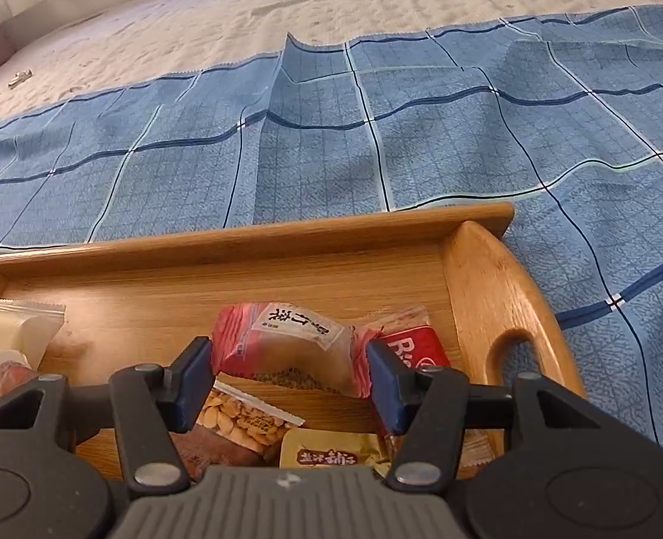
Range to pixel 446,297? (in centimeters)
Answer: 21.0
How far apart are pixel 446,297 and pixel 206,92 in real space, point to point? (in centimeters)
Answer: 36.0
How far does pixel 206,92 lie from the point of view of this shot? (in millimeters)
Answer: 440
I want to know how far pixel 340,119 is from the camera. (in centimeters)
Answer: 33.7
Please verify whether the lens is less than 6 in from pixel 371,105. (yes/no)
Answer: No.
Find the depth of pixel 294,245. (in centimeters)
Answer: 23.7
